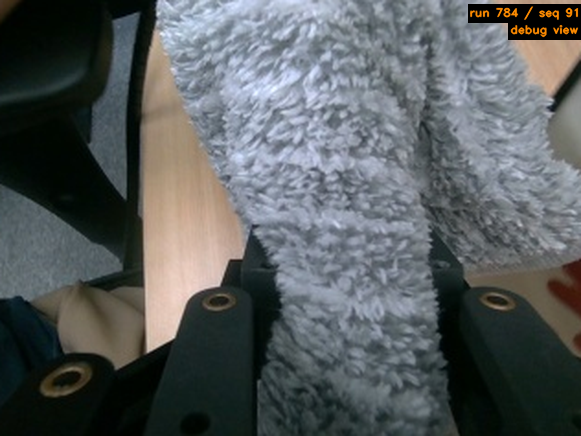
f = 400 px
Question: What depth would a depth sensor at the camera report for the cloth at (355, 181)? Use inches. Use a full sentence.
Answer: The camera sees the cloth at (355, 181) at a depth of 2.8 inches.

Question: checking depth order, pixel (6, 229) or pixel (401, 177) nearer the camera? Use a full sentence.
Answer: Of pixel (6, 229) and pixel (401, 177), the camera is closer to pixel (401, 177).

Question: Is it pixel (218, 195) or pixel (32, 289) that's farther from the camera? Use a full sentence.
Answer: In terms of distance to the camera, between pixel (218, 195) and pixel (32, 289) the larger belongs to pixel (32, 289).

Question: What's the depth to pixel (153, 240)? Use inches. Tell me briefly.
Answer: In camera coordinates, pixel (153, 240) has a depth of 11.1 inches.

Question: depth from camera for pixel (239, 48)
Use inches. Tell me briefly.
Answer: In camera coordinates, pixel (239, 48) has a depth of 3.0 inches.

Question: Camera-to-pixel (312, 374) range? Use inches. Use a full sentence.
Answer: From where the picture was taken, pixel (312, 374) is about 2.9 inches away.

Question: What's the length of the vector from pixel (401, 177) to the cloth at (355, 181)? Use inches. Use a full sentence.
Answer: As the crow flies, pixel (401, 177) to the cloth at (355, 181) is 0.4 inches.

